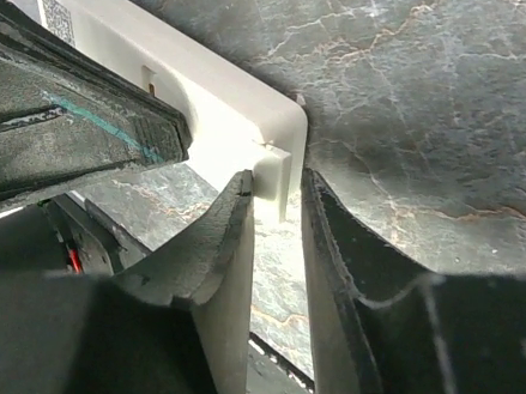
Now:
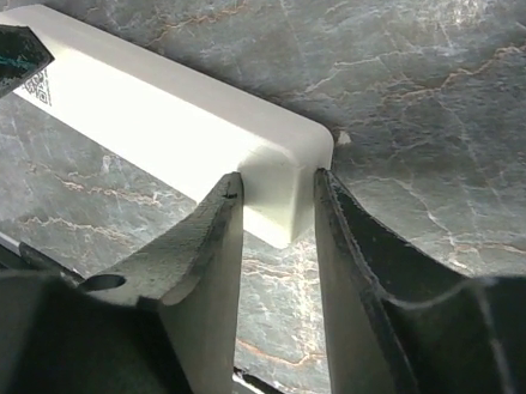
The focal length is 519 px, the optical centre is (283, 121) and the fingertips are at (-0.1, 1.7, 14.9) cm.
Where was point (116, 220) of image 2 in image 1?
[146, 179]
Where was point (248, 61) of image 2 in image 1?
[225, 27]
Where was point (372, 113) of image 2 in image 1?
[319, 75]
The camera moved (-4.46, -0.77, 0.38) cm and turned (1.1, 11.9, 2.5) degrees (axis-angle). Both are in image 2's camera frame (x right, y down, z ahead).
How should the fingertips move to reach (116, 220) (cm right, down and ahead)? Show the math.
Match in image 1: (146, 179)
Lens distortion: small
Without the rotation = (146, 179) rotated by (-1.1, -11.9, -2.5) degrees = (25, 203)
Shift in x = 25 - 116 = -91 px
Pixels from centre = 25 - 283 = -258 px
Depth = (focal length · move right - pixels from centre · move ahead) / shift = (519 · (-4.46) - (-258) · 0.38) / (-91) = (-2314.74 - (-98.04)) / (-91) = -2216.7 / (-91) = 24.4 cm
Right of the camera = (x - centre x) · depth / focal length = (116 - 283) · 24.4 / 519 = -7.9 cm
Down from the camera = (y - centre y) · depth / focal length = (220 - 121) · 24.4 / 519 = 4.7 cm
Offset = (right, down, depth) - fingertips = (-7.9, 4.7, 24.4) - (-0.1, 1.7, 14.9) = (-7.8, 3.0, 9.5) cm
Is that point where the fingertips would close? no
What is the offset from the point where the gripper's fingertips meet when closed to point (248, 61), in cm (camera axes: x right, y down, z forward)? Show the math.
Match in image 1: (225, 27)
Lens distortion: small
Without the rotation = (225, 27) rotated by (-1.1, -11.9, -2.5) degrees = (108, 38)
Shift in x = 108 - 248 = -140 px
Pixels from centre = 108 - 283 = -175 px
Depth = (focal length · move right - pixels from centre · move ahead) / shift = (519 · (-4.46) - (-175) · 0.38) / (-140) = (-2314.74 - (-66.5)) / (-140) = -2248.24 / (-140) = 16.1 cm
Right of the camera = (x - centre x) · depth / focal length = (248 - 283) · 16.1 / 519 = -1.1 cm
Down from the camera = (y - centre y) · depth / focal length = (61 - 121) · 16.1 / 519 = -1.9 cm
Offset = (right, down, depth) - fingertips = (-1.1, -1.9, 16.1) - (-0.1, 1.7, 14.9) = (-1.0, -3.6, 1.2) cm
Is that point where the fingertips would close? no
